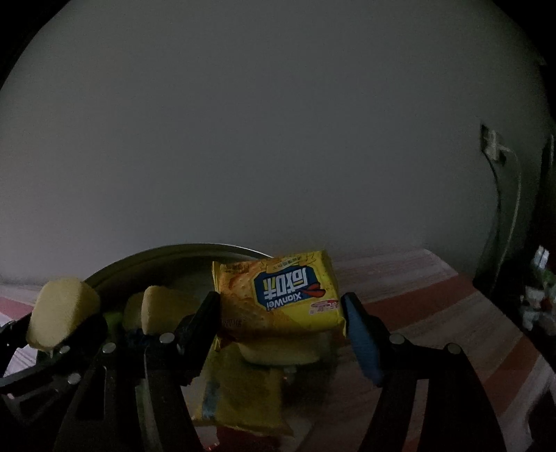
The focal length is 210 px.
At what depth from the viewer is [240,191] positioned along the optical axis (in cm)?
32.5

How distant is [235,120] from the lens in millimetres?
266

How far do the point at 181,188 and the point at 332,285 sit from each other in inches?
11.57

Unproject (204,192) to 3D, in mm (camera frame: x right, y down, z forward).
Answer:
(-122, -74, 318)

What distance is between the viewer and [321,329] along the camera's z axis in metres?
0.099

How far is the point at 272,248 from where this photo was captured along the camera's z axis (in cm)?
37.8

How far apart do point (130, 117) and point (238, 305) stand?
33.1 centimetres

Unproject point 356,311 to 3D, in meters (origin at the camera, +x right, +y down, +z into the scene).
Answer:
(0.035, 0.033, 0.092)

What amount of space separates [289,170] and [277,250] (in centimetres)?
14.2

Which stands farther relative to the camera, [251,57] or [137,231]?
[137,231]

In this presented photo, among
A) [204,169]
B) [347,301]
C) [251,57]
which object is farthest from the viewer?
[204,169]

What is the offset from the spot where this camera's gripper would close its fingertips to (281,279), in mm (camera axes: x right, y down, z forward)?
(-1, -16, -18)

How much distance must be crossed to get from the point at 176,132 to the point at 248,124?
0.361ft

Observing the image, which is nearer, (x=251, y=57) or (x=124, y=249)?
(x=251, y=57)

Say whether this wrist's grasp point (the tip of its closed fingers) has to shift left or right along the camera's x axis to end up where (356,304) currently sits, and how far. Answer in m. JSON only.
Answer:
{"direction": "right", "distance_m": 0.035}

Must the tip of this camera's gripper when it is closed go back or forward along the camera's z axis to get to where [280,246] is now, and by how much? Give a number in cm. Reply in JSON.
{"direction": "forward", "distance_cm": 24.9}

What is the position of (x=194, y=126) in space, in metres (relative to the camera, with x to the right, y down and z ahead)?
(-0.127, -0.164, 0.261)

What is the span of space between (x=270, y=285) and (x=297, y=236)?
0.878 feet

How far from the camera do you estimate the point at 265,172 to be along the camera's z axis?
0.314m

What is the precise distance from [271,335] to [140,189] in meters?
0.330

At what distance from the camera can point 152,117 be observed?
239mm

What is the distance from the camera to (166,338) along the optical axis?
0.068 metres

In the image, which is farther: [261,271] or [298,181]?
[298,181]

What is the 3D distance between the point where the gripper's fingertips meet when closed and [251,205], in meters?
0.233

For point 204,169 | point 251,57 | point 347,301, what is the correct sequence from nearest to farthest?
point 347,301 → point 251,57 → point 204,169

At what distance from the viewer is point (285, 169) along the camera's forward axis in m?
0.314

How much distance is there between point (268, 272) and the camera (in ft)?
0.376
